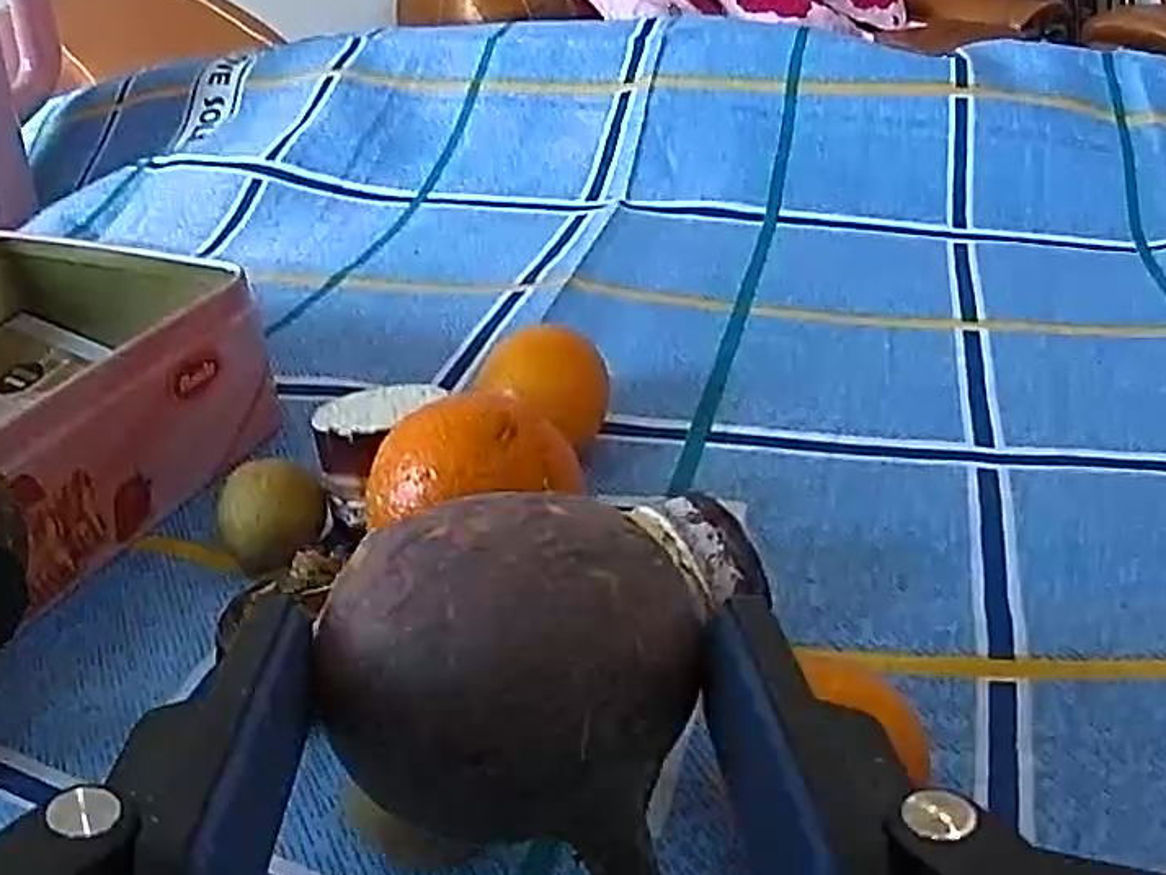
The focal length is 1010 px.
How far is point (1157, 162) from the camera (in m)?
0.364
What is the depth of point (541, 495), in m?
0.123
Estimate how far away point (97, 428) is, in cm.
22.9
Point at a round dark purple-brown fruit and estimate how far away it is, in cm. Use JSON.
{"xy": [511, 652], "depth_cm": 10.6}
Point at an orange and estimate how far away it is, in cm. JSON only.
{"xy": [476, 439], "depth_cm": 19.8}
